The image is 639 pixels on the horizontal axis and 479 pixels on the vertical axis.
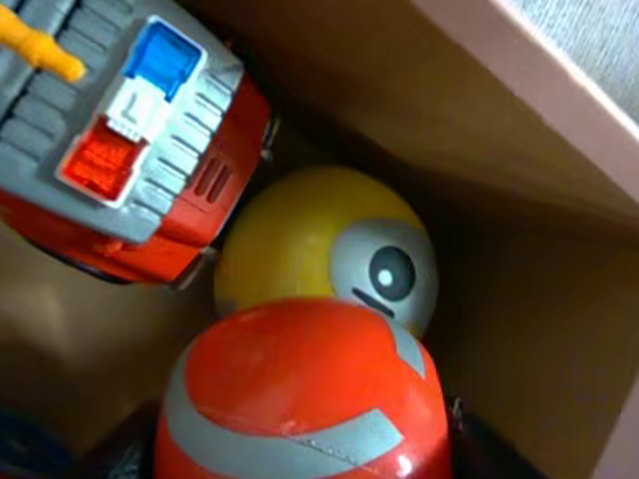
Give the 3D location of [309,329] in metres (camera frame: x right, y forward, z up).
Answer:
(-0.002, 0.084, -0.014)

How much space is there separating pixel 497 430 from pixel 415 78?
0.079 meters

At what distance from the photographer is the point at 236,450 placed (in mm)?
72

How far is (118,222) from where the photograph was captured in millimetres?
93

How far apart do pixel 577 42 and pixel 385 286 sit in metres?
0.152

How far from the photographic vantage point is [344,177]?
12.8 centimetres

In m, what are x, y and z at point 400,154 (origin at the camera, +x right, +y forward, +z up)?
(0.021, 0.140, 0.022)

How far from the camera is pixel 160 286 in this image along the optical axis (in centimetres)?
15.8

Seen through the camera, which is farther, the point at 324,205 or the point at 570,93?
the point at 324,205

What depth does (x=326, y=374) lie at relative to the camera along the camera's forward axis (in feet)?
0.257

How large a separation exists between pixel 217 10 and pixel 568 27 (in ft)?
0.505

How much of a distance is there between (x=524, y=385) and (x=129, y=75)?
0.337ft

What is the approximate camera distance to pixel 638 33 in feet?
0.726

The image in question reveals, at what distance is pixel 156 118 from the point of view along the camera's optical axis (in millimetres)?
89

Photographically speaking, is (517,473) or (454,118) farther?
(454,118)

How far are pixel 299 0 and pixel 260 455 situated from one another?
7.6 cm

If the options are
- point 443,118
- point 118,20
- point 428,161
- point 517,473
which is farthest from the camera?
point 428,161

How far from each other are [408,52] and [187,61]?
38 mm

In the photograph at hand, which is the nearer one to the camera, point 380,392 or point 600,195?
point 380,392

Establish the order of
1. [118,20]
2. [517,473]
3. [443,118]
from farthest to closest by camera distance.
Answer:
[443,118]
[118,20]
[517,473]

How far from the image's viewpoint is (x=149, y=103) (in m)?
0.088

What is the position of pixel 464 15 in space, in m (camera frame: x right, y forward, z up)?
(0.021, 0.079, 0.033)

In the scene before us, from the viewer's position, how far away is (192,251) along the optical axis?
12.1 centimetres
